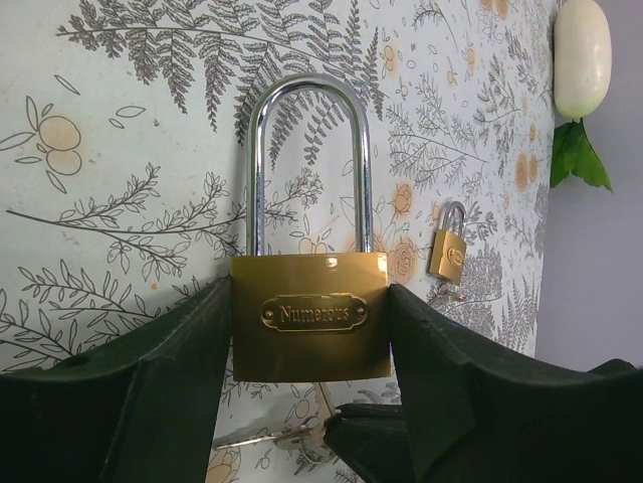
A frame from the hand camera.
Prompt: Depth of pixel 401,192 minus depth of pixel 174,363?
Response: Pixel 401,192 is 15.1 centimeters farther back.

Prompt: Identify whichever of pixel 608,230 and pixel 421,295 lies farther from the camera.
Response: That would be pixel 608,230.

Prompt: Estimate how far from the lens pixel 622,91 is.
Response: Somewhere near 47.1 centimeters.

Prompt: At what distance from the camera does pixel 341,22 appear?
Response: Maybe 19.1 centimeters.

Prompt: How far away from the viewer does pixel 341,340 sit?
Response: Approximately 13.9 centimeters.

